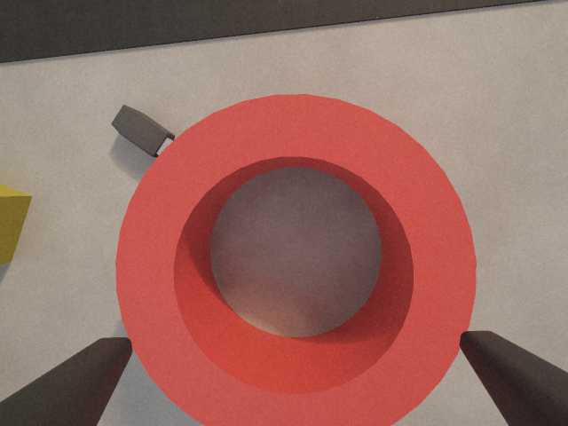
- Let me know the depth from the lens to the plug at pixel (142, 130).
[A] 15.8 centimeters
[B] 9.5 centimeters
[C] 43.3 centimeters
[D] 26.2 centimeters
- [A]
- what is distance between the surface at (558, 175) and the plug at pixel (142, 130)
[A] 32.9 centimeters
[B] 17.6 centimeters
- [B]
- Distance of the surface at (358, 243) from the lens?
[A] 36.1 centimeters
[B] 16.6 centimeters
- [B]
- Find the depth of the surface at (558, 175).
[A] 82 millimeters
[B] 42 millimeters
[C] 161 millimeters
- [C]
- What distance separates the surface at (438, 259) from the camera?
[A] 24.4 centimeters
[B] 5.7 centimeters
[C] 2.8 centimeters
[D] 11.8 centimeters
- [D]
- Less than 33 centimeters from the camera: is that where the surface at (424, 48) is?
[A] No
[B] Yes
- [B]
